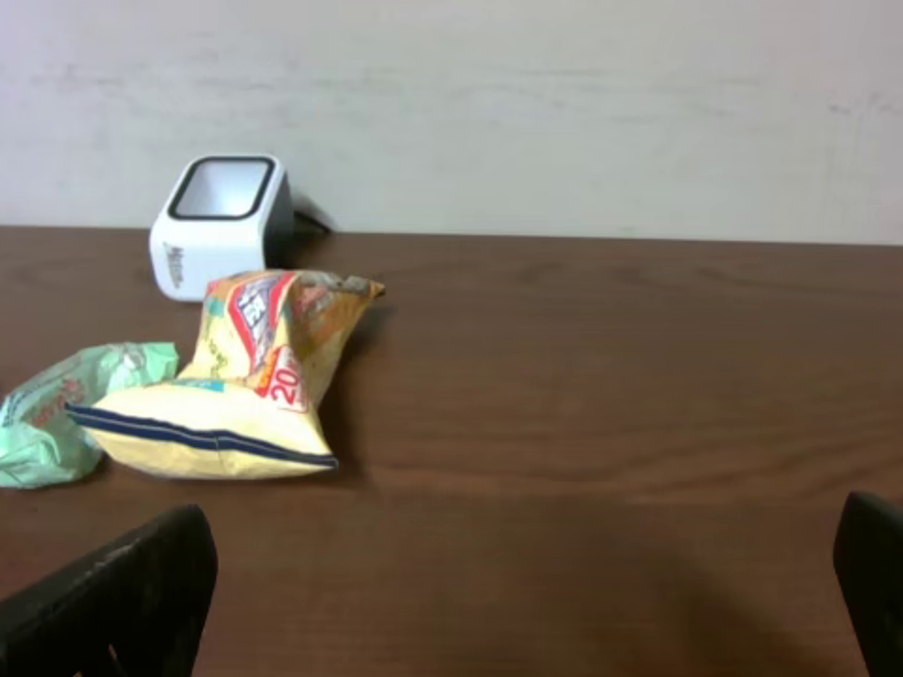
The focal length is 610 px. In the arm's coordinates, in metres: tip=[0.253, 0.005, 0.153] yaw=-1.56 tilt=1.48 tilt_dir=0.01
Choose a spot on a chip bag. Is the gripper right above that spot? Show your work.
Chip bag: at (221, 424)
Where the gripper would land: below the image
Error right in the image: about -0.140 m
Error up in the image: about 0.164 m
Image right, in the arm's axes = (cos(yaw), sin(yaw)) = (cos(-1.56), sin(-1.56)) = (0.011, -1.000)
Image up, in the arm's axes = (-sin(yaw), cos(yaw)) = (1.000, 0.011)
Move = error right * image right + error up * image up = -0.140 * (0.011, -1.000) + 0.164 * (1.000, 0.011) = (0.162, 0.142) m
New position = tip + move = (0.253, 0.005) + (0.162, 0.142) = (0.415, 0.147) m
Distance to move = sqrt(0.162^2 + 0.142^2) = 0.215 m
Lined up (within 0.02 m)? 0.215 >= 0.02, so no
